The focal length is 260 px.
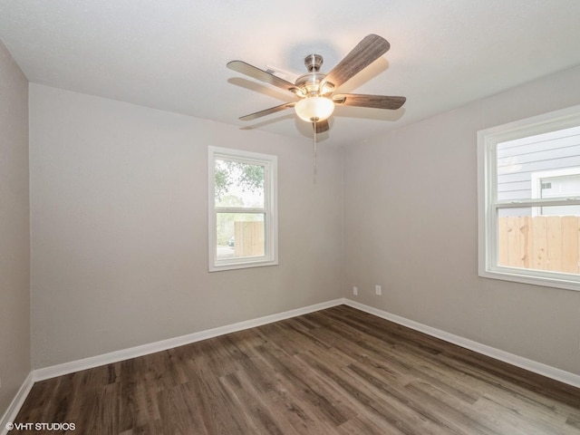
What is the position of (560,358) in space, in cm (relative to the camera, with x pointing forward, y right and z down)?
(220, 226, 118)

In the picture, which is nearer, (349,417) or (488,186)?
(349,417)

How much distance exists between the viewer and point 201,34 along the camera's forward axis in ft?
5.66

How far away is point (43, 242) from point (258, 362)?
2223mm

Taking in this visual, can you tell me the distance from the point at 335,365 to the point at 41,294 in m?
2.70

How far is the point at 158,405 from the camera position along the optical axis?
1.98 m

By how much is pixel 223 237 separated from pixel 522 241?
3183mm

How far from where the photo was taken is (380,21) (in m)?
1.62

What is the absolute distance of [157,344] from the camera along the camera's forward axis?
9.21 feet

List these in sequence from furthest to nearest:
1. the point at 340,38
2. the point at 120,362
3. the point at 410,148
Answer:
the point at 410,148, the point at 120,362, the point at 340,38

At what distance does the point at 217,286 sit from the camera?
321 centimetres

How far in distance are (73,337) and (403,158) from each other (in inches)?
160

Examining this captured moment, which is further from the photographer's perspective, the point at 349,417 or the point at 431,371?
the point at 431,371

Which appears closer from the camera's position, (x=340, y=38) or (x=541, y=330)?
(x=340, y=38)

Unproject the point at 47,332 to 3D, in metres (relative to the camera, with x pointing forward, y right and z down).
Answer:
(2.32, -2.14, 1.01)

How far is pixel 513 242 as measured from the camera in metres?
2.57

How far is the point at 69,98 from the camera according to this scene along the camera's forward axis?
7.97 feet

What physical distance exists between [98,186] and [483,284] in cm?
395

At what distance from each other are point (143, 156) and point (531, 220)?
3879 millimetres

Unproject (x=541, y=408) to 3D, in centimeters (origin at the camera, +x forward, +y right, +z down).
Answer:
(189, 181, 137)

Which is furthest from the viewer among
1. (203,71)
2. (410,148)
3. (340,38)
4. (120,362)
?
(410,148)

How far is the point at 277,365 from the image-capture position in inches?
98.7

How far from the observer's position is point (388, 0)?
146cm
